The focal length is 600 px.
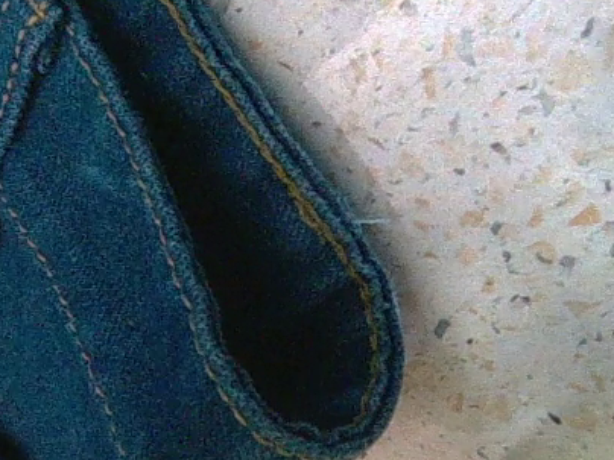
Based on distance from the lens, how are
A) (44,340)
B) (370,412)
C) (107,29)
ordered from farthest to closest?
(44,340) → (107,29) → (370,412)

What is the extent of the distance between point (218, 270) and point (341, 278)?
0.022 metres

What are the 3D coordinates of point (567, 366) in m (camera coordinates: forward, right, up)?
(0.078, 0.035, -0.018)

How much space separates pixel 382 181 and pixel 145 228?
37 mm

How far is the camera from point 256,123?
87 millimetres

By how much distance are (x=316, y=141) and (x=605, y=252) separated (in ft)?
0.140

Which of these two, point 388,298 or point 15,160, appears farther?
point 15,160

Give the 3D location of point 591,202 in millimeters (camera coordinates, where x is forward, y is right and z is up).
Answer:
(72, 35, 3)

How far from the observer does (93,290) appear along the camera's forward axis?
0.102 meters

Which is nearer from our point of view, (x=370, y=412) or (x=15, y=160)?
(x=370, y=412)

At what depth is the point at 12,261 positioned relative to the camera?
12.4 cm

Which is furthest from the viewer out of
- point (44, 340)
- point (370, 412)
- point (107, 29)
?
point (44, 340)

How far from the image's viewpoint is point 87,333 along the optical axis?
0.338 feet

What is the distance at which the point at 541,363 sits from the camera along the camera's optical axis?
8.0 centimetres

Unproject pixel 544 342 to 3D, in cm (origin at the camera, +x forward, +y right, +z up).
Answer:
(7.9, 3.2, -1.5)

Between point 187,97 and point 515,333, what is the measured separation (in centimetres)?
6.0

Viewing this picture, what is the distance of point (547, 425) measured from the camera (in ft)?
0.266

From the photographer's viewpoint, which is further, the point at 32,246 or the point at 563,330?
the point at 32,246

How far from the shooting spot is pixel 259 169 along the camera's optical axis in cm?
8.8

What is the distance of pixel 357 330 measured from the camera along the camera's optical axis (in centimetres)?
8.4

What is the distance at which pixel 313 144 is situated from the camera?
0.297 ft

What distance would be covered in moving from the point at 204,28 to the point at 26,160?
0.043 meters
